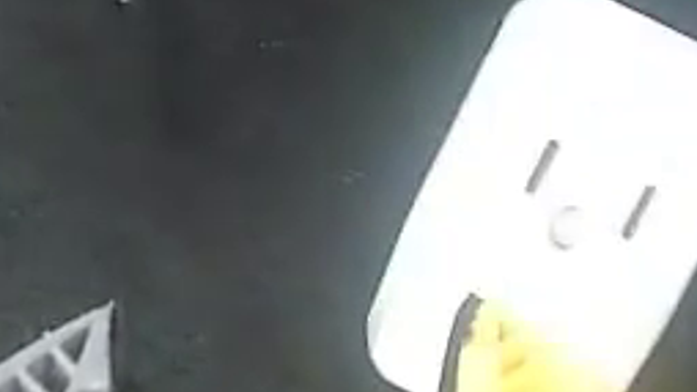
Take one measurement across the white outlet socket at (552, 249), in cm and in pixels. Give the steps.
Actual span ≈ 3.6 cm
Edge pixels: (421, 184), (674, 310)
Span in the image = √((674 - 421)² + (310 - 184)²) = 283 px
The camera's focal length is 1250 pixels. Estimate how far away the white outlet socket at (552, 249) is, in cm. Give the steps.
Distance = focal length · actual span / span in the image = 1250 · 3.6 / 283 = 15.9 cm
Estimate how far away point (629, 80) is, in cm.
16.0
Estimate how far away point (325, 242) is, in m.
0.164
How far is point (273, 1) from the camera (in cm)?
16.5
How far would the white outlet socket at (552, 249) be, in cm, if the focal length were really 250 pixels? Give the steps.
Distance = focal length · actual span / span in the image = 250 · 3.6 / 283 = 3.2 cm
